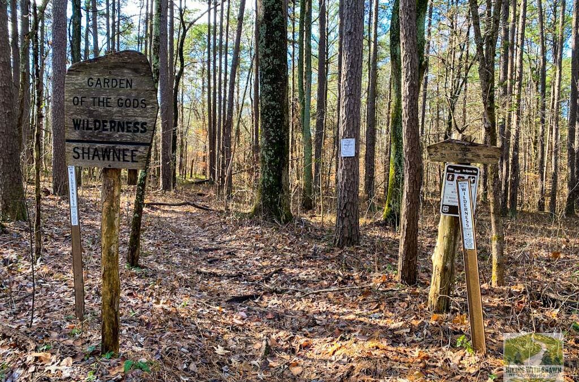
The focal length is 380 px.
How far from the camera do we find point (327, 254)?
22.6ft

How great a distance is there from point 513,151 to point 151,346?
49.7ft

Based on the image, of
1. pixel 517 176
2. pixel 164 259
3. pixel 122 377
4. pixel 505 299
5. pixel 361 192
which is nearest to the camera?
pixel 122 377

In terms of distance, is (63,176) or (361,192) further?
(361,192)

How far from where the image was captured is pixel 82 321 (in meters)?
3.78

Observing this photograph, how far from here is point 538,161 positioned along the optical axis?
17078 millimetres

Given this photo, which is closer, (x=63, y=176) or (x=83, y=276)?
(x=83, y=276)

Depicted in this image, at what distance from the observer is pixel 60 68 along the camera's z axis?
1133 cm

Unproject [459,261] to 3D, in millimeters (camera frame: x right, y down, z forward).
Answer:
(3207, 1334, 7090)

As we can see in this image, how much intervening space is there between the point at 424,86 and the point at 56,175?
14.8 m

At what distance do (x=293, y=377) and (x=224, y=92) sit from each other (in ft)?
63.6

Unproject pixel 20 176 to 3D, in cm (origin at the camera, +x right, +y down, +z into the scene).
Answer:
(-528, -28, 737)

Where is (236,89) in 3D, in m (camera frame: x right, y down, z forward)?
(-4.23, -8.01, 29.72)

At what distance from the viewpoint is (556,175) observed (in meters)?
14.5

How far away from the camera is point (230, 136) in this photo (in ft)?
47.2

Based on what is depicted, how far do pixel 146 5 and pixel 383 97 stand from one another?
1415 centimetres

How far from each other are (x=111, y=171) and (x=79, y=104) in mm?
586

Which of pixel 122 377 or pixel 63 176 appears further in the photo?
pixel 63 176

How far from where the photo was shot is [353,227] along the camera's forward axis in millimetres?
7125

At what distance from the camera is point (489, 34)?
529 centimetres

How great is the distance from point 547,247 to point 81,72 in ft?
28.6

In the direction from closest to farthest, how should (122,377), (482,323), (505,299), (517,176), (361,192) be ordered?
(122,377), (482,323), (505,299), (517,176), (361,192)

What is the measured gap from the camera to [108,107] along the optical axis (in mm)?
3047
